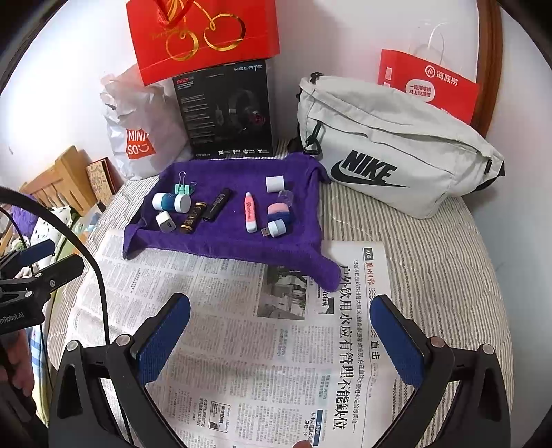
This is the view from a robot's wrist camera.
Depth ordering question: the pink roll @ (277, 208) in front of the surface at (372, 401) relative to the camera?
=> no
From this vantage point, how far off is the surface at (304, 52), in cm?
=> The surface at (304, 52) lies at roughly 34.7 cm from the camera.
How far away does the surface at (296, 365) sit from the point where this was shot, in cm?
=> The surface at (296, 365) is at a depth of 20.3 cm.
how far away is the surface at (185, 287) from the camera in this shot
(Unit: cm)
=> The surface at (185, 287) has a depth from the camera of 28.0 cm.
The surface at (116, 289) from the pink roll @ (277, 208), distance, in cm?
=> The Euclidean distance from the surface at (116, 289) to the pink roll @ (277, 208) measures 31.3 cm.
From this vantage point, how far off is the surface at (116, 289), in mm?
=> The surface at (116, 289) lies at roughly 275 mm from the camera.
